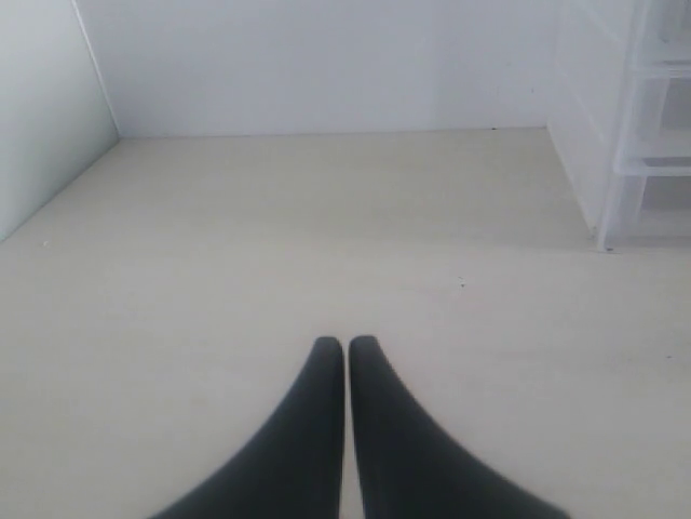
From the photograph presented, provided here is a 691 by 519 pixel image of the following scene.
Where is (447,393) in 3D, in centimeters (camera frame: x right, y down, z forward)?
(6.6, 10.0, 34.0)

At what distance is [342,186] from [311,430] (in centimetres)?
51.8

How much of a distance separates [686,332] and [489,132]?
1.206 feet

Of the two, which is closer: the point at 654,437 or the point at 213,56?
the point at 654,437

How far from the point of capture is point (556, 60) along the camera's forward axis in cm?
60.2

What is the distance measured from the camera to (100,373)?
38.0 centimetres

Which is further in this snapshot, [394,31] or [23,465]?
[394,31]

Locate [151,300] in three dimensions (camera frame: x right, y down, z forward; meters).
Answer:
(-0.160, 0.054, 0.446)

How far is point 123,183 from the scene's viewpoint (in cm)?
64.3

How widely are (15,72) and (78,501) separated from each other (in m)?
0.47

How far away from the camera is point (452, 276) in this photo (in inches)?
17.25

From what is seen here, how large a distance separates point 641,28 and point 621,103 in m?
0.05

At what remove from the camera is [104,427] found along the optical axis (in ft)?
1.12

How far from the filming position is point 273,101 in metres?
0.69

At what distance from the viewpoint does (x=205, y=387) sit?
36.0 cm

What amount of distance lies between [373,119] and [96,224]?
0.35 meters

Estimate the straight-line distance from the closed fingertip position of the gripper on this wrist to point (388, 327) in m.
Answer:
0.28

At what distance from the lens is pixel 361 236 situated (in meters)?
0.50

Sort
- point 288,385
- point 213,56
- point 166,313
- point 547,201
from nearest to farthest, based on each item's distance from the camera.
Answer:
point 288,385 < point 166,313 < point 547,201 < point 213,56

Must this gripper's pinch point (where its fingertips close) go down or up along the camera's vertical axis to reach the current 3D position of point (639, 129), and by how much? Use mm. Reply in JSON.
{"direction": "up", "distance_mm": 111}

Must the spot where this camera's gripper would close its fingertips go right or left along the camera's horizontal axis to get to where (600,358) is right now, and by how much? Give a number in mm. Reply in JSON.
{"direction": "right", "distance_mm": 168}

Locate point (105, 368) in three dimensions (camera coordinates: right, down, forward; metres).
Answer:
(-0.171, 0.095, 0.384)

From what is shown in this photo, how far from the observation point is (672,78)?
1.242 ft

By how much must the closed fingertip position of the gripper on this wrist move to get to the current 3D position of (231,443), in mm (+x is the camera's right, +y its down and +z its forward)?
(-69, 93, 202)

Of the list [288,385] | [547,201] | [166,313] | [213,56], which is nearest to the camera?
[288,385]

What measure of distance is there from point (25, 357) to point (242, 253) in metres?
0.19
